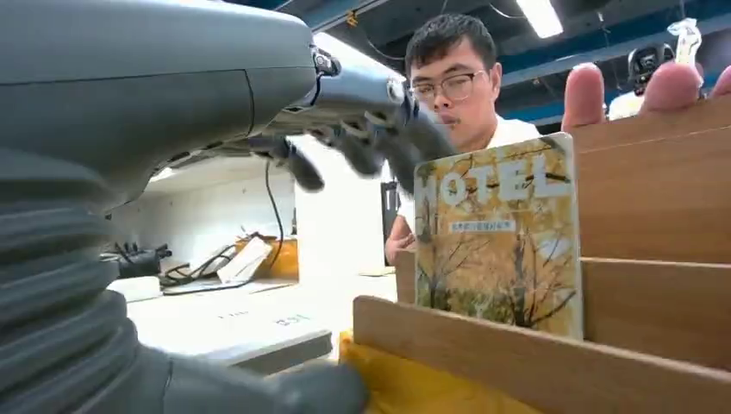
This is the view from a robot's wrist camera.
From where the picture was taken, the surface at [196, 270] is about 64.9 cm away.
